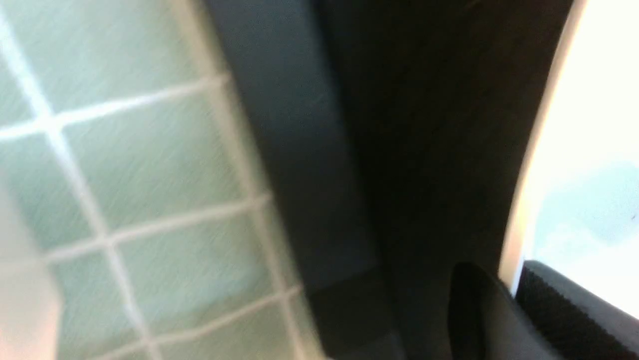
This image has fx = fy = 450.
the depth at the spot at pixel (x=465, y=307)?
~0.10 metres.
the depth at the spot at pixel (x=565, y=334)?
~0.09 metres.
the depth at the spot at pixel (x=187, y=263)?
~0.15 metres.
